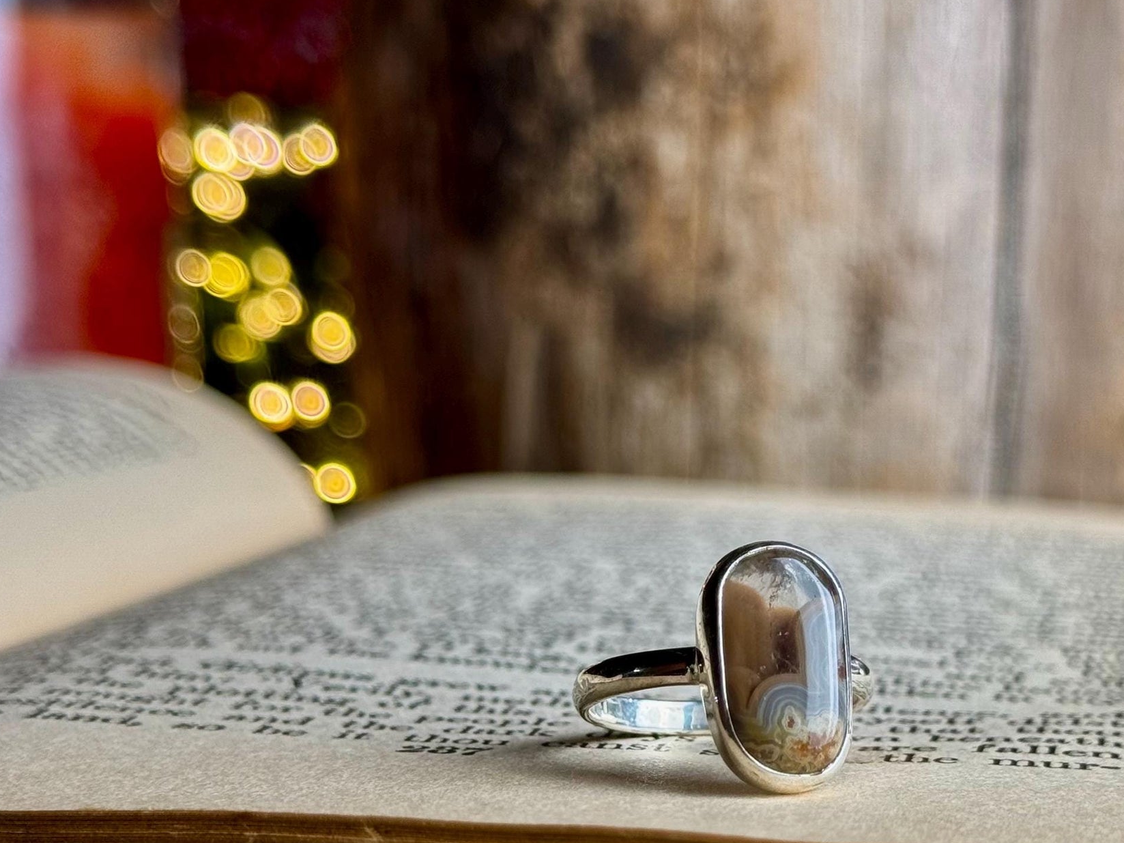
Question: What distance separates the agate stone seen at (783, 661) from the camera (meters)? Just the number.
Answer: 0.196

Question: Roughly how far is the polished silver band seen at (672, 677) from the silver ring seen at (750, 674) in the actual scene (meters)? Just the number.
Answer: 0.009

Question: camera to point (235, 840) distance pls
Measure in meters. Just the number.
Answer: 0.189

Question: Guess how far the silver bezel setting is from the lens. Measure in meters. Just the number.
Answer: 0.196

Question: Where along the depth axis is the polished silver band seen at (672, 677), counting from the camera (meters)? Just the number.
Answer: 0.203

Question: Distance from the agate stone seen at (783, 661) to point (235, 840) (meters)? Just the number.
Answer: 0.041

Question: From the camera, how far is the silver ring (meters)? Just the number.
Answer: 0.196

